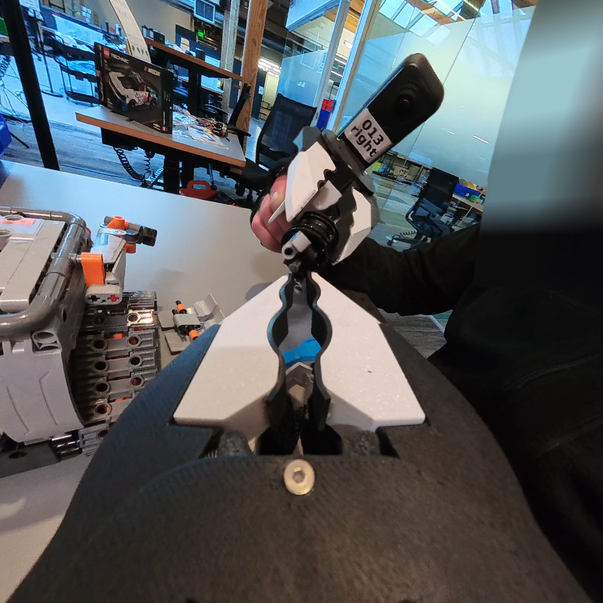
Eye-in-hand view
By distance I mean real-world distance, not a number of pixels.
Pixel (276, 434) to pixel (105, 254), how far? Answer in a sentence.
Taking depth into account, pixel (276, 434) and pixel (105, 254) are 16.8 centimeters apart.

At what distance from the camera does pixel (505, 57) appear? Answer in a sentence.
The image puts pixel (505, 57) at a depth of 167.8 centimeters.

Figure out whether pixel (276, 434) or pixel (240, 336) is nearer the camera. Answer in a sentence.
Comparing how far pixel (240, 336) and pixel (276, 434) are from the camera, the nearer is pixel (240, 336).

Tell me which of pixel (410, 240) and pixel (105, 254) sits nearer to the lens. Answer in a sentence.
In this photo, of pixel (410, 240) and pixel (105, 254), the one closer to the camera is pixel (105, 254).

Give me the range from the camera to pixel (191, 185). Answer in a sentence.
Relative to the camera, pixel (191, 185) sits at a depth of 190.4 centimeters.

